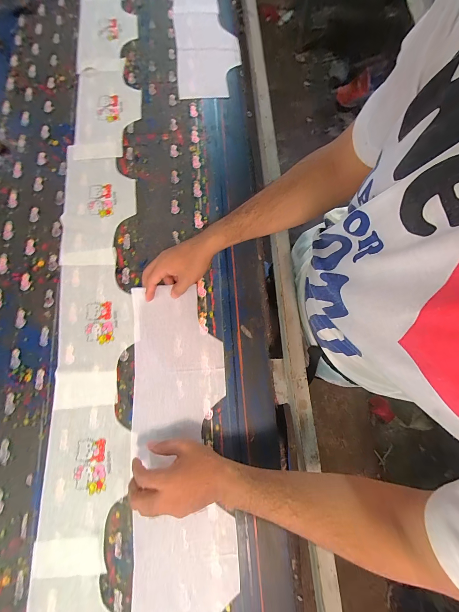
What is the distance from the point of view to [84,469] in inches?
16.72

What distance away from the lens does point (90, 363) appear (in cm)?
46.2

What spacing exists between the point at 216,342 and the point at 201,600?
395mm

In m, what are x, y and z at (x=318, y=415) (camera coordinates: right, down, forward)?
(0.504, 0.619, 1.394)

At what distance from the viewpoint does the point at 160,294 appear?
1.572 feet

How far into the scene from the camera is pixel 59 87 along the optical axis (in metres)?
0.646

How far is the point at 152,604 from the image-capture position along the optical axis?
1.245 ft

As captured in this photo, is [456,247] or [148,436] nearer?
[456,247]

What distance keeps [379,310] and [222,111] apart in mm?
612

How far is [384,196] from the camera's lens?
216 millimetres

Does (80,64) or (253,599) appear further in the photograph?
(80,64)

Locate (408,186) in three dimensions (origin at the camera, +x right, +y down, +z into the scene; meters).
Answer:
(0.141, -0.094, 0.194)

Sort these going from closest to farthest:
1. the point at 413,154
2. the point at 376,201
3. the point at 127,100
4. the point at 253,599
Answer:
the point at 413,154, the point at 376,201, the point at 253,599, the point at 127,100

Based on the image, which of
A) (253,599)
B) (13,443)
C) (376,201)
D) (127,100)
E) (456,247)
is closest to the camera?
(456,247)

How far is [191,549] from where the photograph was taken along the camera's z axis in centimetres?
39.4

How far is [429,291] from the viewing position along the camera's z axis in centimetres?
19.4

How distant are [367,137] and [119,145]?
0.552 metres

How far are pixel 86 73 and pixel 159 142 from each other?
303 millimetres

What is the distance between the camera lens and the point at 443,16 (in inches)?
7.51

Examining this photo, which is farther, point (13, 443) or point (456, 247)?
point (13, 443)

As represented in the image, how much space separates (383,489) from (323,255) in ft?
1.075

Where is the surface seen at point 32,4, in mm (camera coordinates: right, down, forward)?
(-585, -895, 733)

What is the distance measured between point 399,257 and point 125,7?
1.071 meters
